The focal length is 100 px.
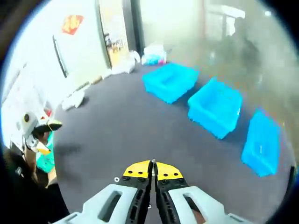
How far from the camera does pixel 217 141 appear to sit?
18.8 centimetres

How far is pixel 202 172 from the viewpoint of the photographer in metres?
0.15

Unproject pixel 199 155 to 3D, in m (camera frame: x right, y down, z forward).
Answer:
(0.094, 0.082, 0.175)

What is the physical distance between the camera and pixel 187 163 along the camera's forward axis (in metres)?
0.17

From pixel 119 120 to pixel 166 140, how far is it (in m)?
0.13

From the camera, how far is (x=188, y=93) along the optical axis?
30.9 cm

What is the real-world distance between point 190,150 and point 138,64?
1.737 feet

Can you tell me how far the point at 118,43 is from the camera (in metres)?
0.99

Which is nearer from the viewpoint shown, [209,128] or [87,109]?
[209,128]

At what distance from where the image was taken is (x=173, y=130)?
0.22m

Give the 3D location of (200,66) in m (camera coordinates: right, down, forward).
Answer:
(0.230, -0.239, 0.409)

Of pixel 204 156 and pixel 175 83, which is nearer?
pixel 204 156

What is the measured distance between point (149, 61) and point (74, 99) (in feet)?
1.38

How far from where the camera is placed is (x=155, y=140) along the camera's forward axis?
0.21 metres

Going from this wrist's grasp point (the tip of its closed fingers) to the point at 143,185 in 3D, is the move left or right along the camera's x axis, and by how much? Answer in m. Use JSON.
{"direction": "left", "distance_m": 0.019}

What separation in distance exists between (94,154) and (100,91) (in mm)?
275

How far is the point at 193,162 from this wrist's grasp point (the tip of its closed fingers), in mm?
86

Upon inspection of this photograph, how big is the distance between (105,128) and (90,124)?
59 millimetres

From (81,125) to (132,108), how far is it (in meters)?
0.18

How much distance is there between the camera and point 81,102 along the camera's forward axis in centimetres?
32.1

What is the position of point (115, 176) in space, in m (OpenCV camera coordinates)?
(-0.077, 0.120, 0.157)

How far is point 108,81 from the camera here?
42.1 centimetres

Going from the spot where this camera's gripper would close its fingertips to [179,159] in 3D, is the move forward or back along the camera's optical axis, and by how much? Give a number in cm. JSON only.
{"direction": "forward", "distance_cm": 4.8}

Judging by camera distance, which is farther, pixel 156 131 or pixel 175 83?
pixel 175 83

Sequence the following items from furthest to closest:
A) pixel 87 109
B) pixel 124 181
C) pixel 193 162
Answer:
1. pixel 87 109
2. pixel 193 162
3. pixel 124 181

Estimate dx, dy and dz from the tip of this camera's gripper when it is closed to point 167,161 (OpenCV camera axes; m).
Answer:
(0.014, 0.034, 0.048)

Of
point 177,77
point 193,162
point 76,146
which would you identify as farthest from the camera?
point 177,77
